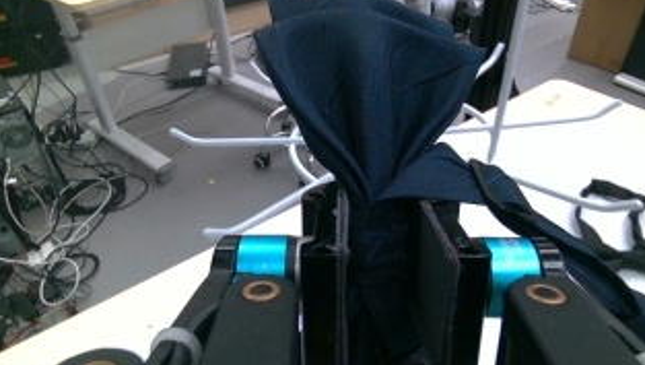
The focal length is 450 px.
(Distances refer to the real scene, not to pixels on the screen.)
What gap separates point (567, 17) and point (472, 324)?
3.13m

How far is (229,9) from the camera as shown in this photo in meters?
2.61

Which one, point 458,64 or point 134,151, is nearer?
point 458,64

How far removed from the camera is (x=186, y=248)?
137.9cm

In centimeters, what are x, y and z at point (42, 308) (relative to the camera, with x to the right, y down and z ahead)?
(-76.3, 34.3, 122.0)

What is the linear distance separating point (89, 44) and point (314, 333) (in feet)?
5.98

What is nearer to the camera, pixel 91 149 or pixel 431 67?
pixel 431 67

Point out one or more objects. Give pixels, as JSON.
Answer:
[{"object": "navy bow tie", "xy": [376, 87]}]

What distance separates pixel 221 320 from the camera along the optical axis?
0.207 feet

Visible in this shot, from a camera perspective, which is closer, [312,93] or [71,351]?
[312,93]

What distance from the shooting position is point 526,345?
6.2cm

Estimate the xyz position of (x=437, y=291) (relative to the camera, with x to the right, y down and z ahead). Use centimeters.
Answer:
(2.2, 2.1, 8.3)

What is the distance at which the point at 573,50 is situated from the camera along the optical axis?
2.19m

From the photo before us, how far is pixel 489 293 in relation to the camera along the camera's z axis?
3.07 inches

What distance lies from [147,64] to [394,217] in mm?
2604

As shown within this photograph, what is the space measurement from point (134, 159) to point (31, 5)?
1179 mm

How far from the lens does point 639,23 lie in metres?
1.85

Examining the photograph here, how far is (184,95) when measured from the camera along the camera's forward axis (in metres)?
2.14
